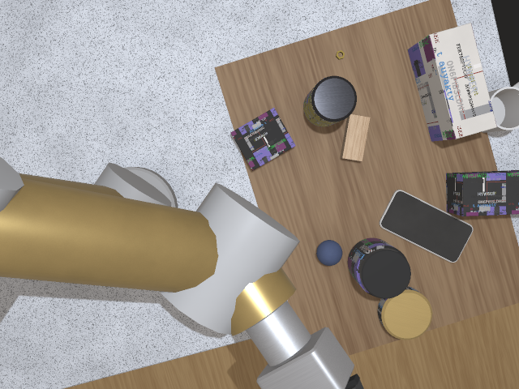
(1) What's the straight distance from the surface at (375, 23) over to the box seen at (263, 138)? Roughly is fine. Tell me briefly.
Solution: approx 11 inches
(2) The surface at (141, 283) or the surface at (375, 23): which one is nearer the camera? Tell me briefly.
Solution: The surface at (141, 283), I think.
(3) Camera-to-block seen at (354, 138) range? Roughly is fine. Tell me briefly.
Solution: Around 33 inches.
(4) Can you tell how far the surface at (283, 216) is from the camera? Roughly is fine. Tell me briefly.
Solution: Looks like 34 inches.
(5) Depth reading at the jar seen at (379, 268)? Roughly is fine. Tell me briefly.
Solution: 31 inches or so.
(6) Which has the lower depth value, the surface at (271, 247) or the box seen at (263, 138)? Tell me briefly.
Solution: The surface at (271, 247), by the look of it.
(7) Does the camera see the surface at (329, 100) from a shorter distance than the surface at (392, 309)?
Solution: Yes.
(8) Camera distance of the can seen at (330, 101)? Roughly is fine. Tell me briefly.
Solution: Close to 29 inches.
